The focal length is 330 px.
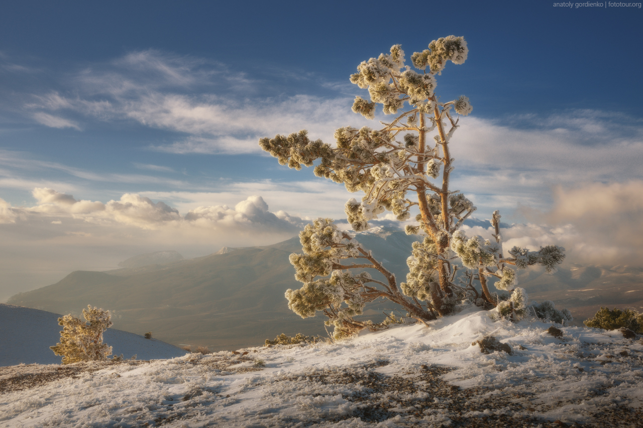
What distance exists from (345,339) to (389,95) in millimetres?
8158

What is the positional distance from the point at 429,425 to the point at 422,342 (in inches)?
165

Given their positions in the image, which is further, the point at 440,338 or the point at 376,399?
the point at 440,338

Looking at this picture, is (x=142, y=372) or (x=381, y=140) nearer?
(x=142, y=372)

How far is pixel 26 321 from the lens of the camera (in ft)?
138

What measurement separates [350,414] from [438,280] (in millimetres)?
8442

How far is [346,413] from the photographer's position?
3.92m

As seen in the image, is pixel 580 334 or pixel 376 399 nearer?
pixel 376 399

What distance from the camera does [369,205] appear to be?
34.2ft

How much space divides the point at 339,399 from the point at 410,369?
1773 mm

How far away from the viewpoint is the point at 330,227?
33.8ft

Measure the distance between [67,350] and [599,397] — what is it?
2295cm

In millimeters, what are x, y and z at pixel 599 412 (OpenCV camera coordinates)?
(2962, 2119, 3475)

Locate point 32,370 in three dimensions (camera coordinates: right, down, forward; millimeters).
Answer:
(-8538, 4622, 9648)

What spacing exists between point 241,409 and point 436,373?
3033 millimetres

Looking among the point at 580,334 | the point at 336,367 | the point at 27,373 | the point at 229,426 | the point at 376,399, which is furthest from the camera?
the point at 27,373

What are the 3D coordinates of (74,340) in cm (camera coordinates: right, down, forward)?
(-1369, 705, 1808)

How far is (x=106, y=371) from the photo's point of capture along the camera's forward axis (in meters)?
8.10

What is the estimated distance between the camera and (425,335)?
9.10 m

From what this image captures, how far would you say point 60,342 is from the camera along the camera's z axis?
18703 millimetres

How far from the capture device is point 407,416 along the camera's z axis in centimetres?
376

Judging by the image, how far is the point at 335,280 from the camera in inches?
418

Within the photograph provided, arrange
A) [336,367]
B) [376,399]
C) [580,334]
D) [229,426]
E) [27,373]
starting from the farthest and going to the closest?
[27,373] → [580,334] → [336,367] → [376,399] → [229,426]
